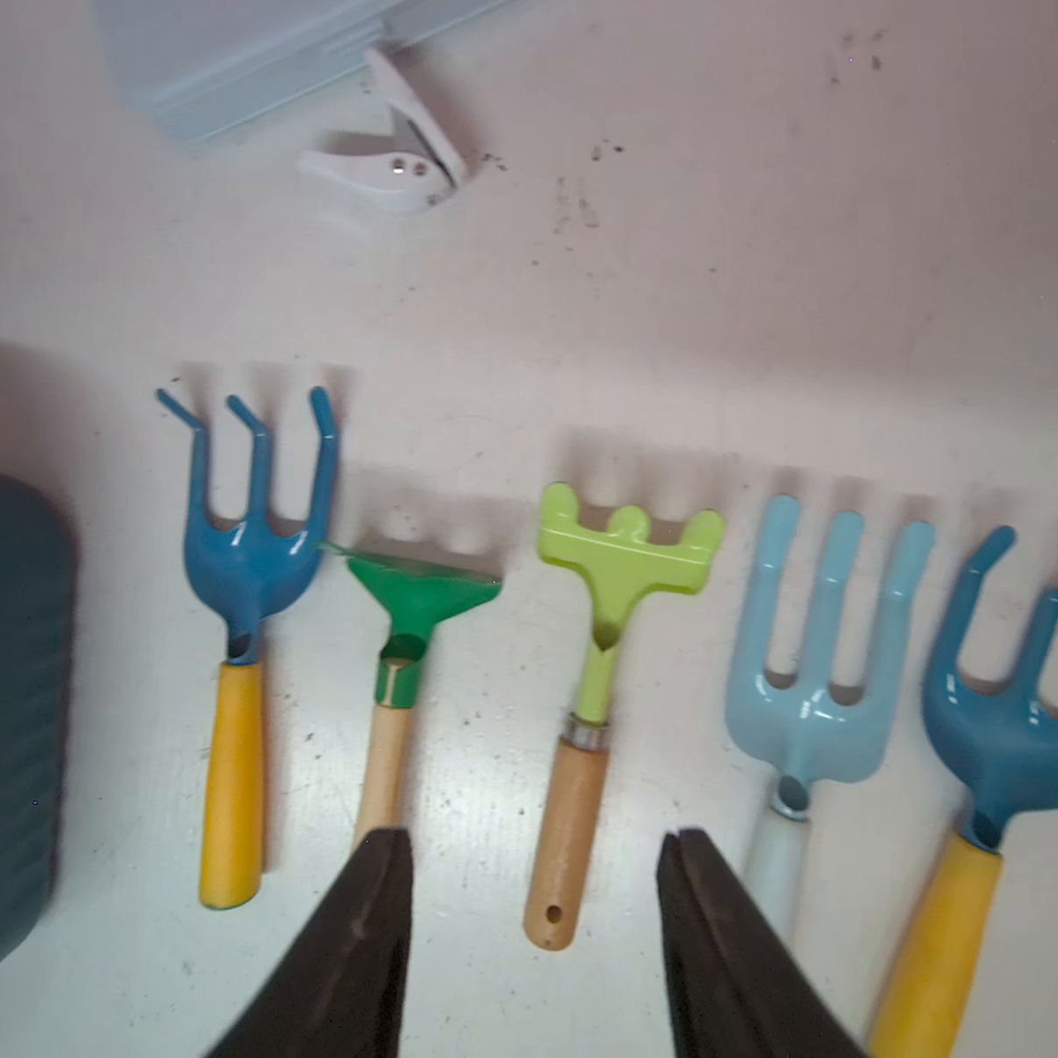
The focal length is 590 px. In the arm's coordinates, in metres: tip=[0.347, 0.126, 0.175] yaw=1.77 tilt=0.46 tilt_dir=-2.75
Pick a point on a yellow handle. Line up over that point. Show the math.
Yellow handle: pixel (920, 989)
Going straight down, the gripper lands at: (586, 651)
Gap right in the picture ≈ 0.133 m
Gap up in the picture ≈ -0.121 m
Picture right, in the arm's axes = (cos(yaw), sin(yaw)) = (cos(1.77), sin(1.77)) = (-0.198, 0.980)
Picture up, in the arm's axes = (-sin(yaw), cos(yaw)) = (-0.980, -0.198)
Move = gap right · picture right + gap up · picture up = 0.133 · (-0.198, 0.980) + (-0.121) · (-0.980, -0.198) = (0.092, 0.154) m
New position = tip + move = (0.347, 0.126) + (0.092, 0.154) = (0.439, 0.280) m
Length of the move = √(0.092² + 0.154²) = 0.179 m
Lined up before moving (within 0.02 m)? 0.179 ≥ 0.02, so no
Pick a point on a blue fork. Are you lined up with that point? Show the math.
Blue fork: pixel (250, 567)
Going straight down, the gripper lands at: (586, 651)
Gap right in the picture ≈ -0.152 m
Gap up in the picture ≈ 0.030 m
Picture right, in the arm's axes = (cos(yaw), sin(yaw)) = (cos(1.77), sin(1.77)) = (-0.198, 0.980)
Picture up, in the arm's axes = (-sin(yaw), cos(yaw)) = (-0.980, -0.198)
Move = gap right · picture right + gap up · picture up = -0.152 · (-0.198, 0.980) + 0.030 · (-0.980, -0.198) = (0.001, -0.155) m
New position = tip + move = (0.347, 0.126) + (0.001, -0.155) = (0.348, -0.029) m
Length of the move = √(0.001² + (-0.155)²) = 0.155 m
Lined up (within 0.02 m)? 0.155 ≥ 0.02, so no
